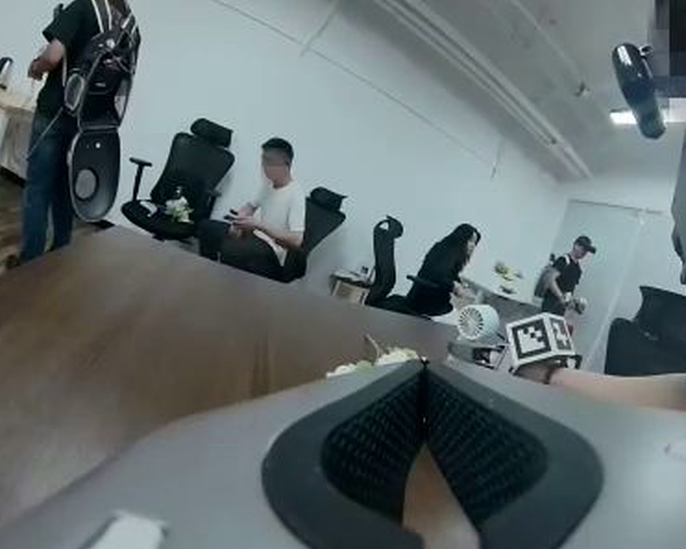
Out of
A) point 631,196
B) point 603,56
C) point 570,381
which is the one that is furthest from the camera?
point 631,196

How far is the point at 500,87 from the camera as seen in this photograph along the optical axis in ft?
6.638

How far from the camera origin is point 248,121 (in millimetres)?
2133

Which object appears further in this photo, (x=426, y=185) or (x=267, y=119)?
(x=426, y=185)

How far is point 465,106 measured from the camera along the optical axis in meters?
2.502

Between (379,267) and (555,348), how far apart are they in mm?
1827

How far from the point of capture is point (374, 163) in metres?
2.481

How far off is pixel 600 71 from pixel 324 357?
398.3 cm

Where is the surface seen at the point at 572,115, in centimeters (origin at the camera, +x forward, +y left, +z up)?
(250.2, -300.4, 210.4)

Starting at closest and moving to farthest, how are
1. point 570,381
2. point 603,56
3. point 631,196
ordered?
1. point 570,381
2. point 603,56
3. point 631,196

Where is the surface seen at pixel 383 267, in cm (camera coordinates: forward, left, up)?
(217.2, -31.2, 5.5)

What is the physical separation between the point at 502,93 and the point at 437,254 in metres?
1.814

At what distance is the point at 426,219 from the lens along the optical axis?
2.765 metres

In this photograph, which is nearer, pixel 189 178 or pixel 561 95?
pixel 189 178

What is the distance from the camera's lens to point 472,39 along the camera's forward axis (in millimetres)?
2152

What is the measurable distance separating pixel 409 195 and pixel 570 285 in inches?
88.11

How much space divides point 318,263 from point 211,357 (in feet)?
7.559

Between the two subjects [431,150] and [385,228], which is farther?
[431,150]

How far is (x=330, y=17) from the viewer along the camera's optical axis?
1935 mm

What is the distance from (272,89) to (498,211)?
2796mm

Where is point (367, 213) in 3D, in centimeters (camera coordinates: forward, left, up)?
(261.6, -21.6, 57.8)

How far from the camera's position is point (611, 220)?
2336mm

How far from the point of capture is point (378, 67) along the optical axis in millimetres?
2193
